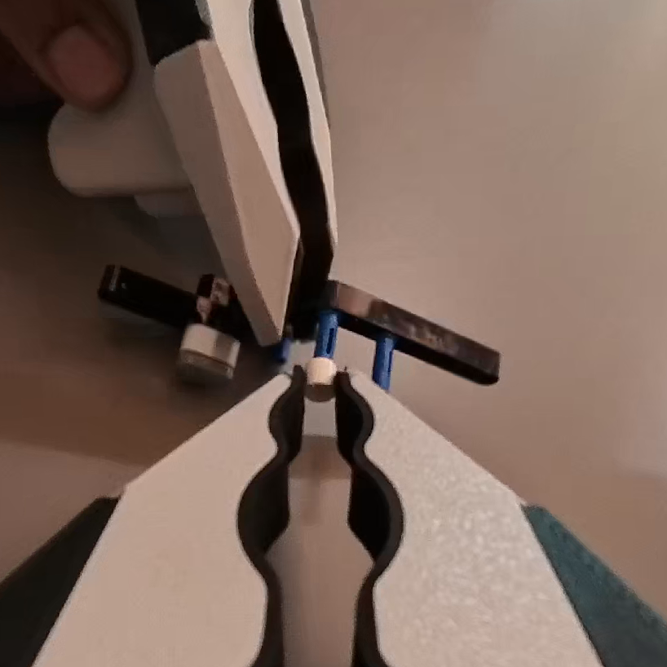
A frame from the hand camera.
Along the viewing direction, how far away is the black beam @ 422,333? Tell me briefly.
Answer:
About 17 centimeters from the camera.
Okay, how far behind the spot at 145,586 does the spot at 85,70 sit? Tell me briefly.
Answer:
About 8 centimeters further away.
What is the depth value of the spot at 171,387? Tell me briefly.
Answer:
Approximately 18 centimeters.
If I'm looking through this camera, how far away is the spot at 651,389? Tell me briefly.
Answer:
About 23 centimeters.
Calculate the distance from the black beam @ 422,333 to the spot at 385,616. Tell me briefly.
Answer:
10 centimeters or so.
Measure how far the spot at 651,389 and the spot at 171,387 are from each other. Tell me briefly.
Answer:
Approximately 16 centimeters.
please estimate depth for the spot at 192,575
Tell me briefly.
Answer:
Roughly 8 centimeters.
